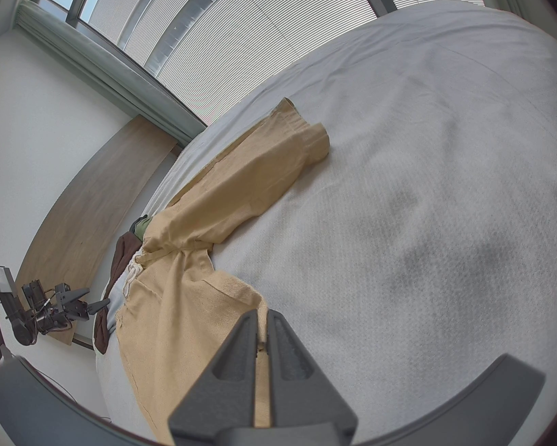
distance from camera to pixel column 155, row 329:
0.18 m.
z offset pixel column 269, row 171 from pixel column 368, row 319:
0.08 m.
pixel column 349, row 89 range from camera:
0.21 m.
